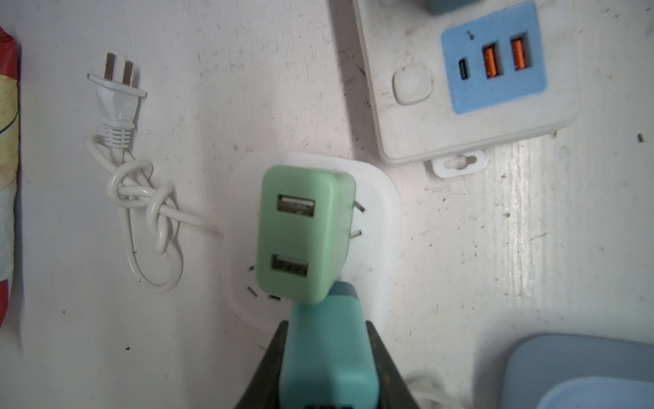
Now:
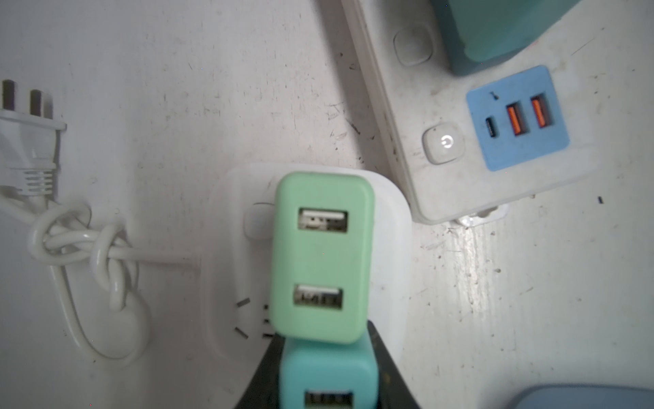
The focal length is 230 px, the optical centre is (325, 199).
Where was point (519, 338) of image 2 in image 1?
[527, 285]
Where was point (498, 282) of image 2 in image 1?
[506, 227]
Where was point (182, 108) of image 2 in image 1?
[212, 65]
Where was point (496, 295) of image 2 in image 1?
[503, 239]
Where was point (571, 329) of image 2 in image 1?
[588, 279]
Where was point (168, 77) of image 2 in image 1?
[201, 38]
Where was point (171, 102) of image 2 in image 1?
[204, 61]
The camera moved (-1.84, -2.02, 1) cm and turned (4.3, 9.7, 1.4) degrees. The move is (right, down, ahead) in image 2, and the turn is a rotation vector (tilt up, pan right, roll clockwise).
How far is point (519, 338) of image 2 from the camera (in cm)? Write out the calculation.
Same point in image 1: (527, 285)
Lens distortion: small, but non-square pixels can throw off triangulation
Depth ≈ 12.0 cm
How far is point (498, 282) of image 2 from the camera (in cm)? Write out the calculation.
Same point in image 1: (506, 227)
Lens distortion: small
Corrected for the turn = (506, 227) rotated by (-4.3, -9.7, -1.4) degrees = (452, 237)
Shift in x = 452 - 498 = -46 px
Pixels from centre = 452 - 325 = 127 px
Depth = (focal length · move right - pixels from centre · move ahead) / shift = (230 · (-1.84) - 127 · 1) / (-46) = (-423.2 - 127) / (-46) = -550.2 / (-46) = 12.0 cm
